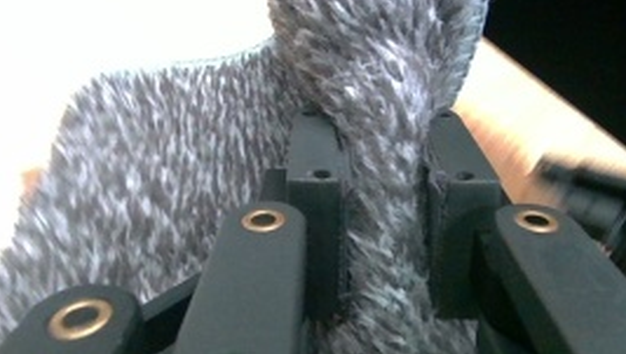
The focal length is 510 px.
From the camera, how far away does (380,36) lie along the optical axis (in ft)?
0.327

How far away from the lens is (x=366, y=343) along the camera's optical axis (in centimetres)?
8.8

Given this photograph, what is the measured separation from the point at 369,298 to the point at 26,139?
25.4cm

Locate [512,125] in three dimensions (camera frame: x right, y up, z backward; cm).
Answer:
(15.8, 4.1, -39.2)

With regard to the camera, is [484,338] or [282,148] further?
[282,148]

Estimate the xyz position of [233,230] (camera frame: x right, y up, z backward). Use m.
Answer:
(-0.012, -0.008, -0.076)

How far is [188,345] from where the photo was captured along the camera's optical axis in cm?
5.6

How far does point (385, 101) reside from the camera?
0.096m

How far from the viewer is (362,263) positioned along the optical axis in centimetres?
9.1

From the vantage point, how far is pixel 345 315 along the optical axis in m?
0.090

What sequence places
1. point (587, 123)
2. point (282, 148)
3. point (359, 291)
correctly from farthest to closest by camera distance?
point (587, 123)
point (282, 148)
point (359, 291)

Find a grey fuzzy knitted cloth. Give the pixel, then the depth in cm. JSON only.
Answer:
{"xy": [359, 48], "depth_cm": 10.0}

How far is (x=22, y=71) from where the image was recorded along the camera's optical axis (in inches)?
12.11

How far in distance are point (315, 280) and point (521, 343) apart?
0.111 feet

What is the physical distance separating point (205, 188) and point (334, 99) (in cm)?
5.3

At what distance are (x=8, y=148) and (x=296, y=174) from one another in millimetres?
246

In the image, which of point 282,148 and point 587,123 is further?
point 587,123

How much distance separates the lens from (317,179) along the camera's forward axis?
0.277 feet
